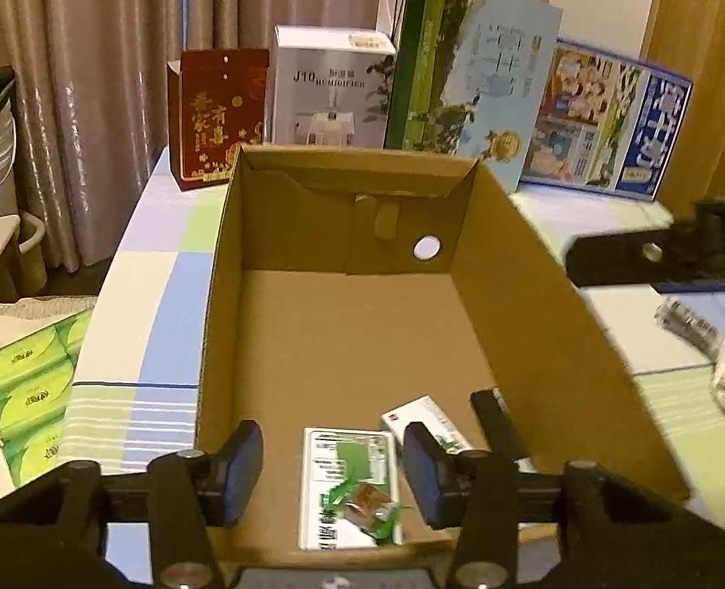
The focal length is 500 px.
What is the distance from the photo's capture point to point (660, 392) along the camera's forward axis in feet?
1.358

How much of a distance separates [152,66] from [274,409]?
134.1 cm

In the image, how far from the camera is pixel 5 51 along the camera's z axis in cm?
109.9

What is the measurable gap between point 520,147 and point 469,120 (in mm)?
91

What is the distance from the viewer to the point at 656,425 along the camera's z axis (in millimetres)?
210

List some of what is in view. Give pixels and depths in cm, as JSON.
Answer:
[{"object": "worktop", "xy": [160, 267], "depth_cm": 46.3}, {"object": "dark foil packet", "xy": [692, 321], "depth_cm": 46.8}, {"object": "flat white-and-green printed carton", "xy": [342, 456], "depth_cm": 29.2}, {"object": "open brown cardboard box", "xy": [537, 287], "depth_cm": 33.7}, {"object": "small green-wrapped sweet", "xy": [365, 503], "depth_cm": 26.9}]

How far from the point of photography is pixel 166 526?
70 millimetres

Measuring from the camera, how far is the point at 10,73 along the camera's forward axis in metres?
1.077

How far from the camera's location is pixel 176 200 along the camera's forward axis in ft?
1.838

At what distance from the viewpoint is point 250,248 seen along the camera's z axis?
456 millimetres

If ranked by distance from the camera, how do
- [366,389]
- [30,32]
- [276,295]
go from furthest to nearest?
[30,32] > [276,295] > [366,389]

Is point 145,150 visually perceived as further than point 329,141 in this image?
Yes

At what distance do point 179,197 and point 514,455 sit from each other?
461 millimetres

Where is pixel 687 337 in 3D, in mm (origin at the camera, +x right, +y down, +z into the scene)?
(362, 45, 472)

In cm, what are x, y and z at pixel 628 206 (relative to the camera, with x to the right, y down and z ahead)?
(43.0, -14.4, 72.2)

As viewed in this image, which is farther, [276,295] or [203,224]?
[203,224]

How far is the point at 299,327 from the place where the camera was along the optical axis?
1.384 ft

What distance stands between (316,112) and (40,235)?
1.210 m
